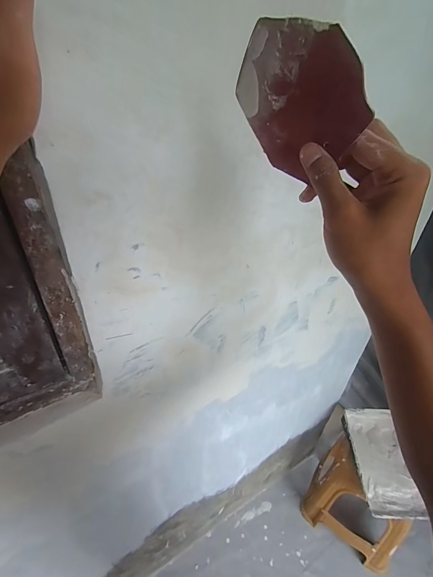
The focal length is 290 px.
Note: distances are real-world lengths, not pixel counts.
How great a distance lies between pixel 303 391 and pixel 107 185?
2.867ft

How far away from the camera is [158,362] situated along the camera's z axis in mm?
498

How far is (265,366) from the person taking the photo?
0.705 meters

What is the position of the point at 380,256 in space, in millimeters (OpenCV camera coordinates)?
(114, -22, 201)

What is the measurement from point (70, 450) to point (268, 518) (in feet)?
3.894

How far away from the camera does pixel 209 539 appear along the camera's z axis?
3.948 feet

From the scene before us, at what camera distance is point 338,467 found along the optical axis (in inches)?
43.41

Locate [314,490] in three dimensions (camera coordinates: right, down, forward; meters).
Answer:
(0.426, 0.882, 1.257)

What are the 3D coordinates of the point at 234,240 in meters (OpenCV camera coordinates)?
(0.028, -0.074, 0.449)

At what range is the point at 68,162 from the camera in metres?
0.280

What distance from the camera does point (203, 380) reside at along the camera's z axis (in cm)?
59.6

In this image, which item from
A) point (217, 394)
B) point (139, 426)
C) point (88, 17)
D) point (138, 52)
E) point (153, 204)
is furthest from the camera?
point (217, 394)

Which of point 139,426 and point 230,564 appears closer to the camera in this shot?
point 139,426

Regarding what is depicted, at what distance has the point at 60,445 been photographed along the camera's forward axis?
1.507 ft

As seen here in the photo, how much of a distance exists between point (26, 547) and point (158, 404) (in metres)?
0.376

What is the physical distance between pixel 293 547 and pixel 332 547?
0.519 ft

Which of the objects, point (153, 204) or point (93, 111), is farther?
point (153, 204)

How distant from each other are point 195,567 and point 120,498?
0.805m

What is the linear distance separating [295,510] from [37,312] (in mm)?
1467

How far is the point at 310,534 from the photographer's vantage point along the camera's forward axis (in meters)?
1.234

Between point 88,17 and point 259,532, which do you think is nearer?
point 88,17

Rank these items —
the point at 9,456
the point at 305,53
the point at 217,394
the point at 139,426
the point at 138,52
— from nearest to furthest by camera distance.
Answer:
1. the point at 305,53
2. the point at 138,52
3. the point at 9,456
4. the point at 139,426
5. the point at 217,394

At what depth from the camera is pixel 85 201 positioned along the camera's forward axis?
0.305m
